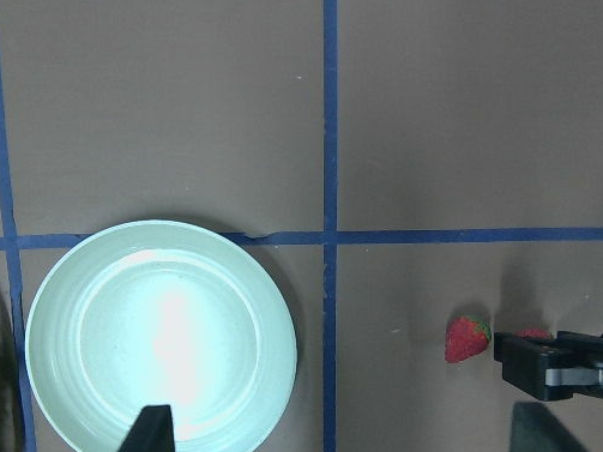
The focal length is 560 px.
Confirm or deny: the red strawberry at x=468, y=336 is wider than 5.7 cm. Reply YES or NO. NO
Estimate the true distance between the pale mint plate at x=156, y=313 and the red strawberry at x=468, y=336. approx. 23.6 cm
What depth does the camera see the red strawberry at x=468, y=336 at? approx. 42.1 cm
